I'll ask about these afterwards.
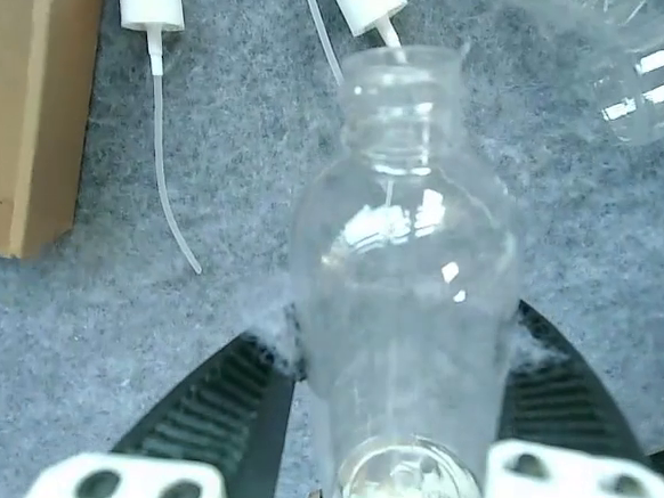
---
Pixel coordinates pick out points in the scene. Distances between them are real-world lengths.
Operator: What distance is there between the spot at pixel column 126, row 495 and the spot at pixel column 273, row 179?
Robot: around 16.4 cm
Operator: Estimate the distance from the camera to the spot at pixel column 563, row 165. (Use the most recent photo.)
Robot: around 21.2 cm
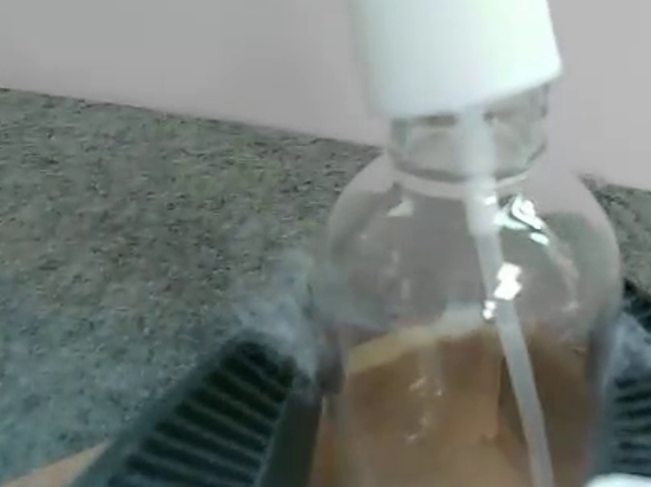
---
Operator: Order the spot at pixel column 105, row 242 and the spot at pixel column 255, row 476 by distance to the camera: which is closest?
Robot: the spot at pixel column 255, row 476
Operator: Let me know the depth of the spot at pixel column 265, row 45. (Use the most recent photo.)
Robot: around 25.5 cm
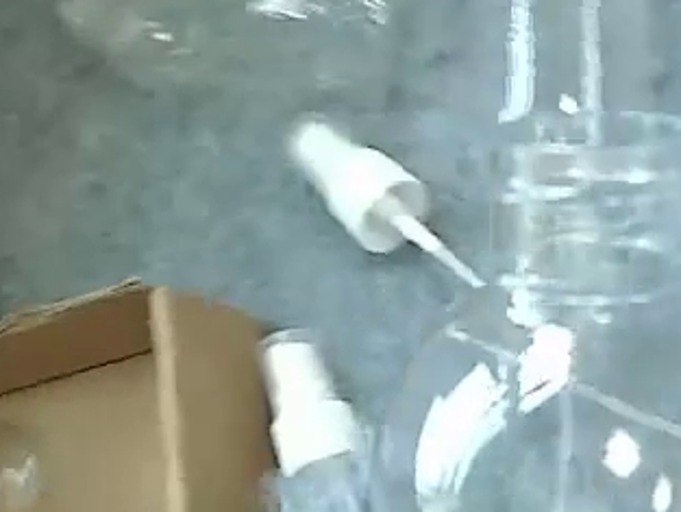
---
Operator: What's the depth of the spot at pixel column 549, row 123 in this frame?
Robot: around 25.3 cm
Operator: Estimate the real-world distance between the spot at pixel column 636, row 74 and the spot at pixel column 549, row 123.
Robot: around 2.5 cm
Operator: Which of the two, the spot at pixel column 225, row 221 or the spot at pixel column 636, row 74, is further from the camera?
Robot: the spot at pixel column 225, row 221
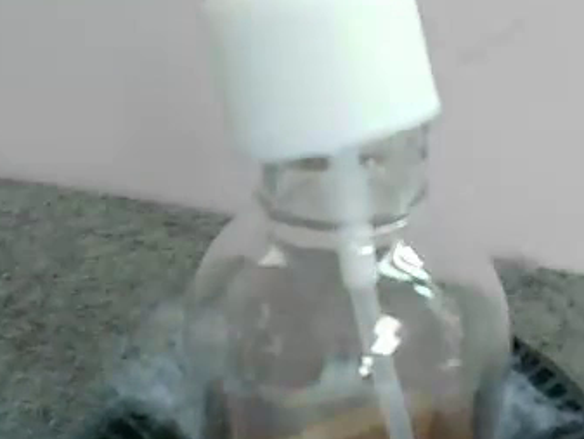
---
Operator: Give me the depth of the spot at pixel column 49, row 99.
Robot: around 27.3 cm
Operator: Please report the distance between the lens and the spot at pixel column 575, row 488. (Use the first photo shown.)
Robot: around 7.2 cm
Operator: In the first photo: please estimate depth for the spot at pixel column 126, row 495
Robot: around 7.3 cm
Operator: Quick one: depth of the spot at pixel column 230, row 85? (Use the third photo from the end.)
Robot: around 27.1 cm
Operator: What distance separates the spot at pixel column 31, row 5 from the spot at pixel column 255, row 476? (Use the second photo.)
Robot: around 24.0 cm
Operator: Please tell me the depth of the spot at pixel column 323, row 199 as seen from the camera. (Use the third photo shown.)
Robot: around 29.2 cm
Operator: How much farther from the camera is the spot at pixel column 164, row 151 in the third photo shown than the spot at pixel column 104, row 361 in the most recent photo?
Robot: 11.5 cm
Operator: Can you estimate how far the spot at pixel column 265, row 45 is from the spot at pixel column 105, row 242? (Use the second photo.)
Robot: around 8.8 cm
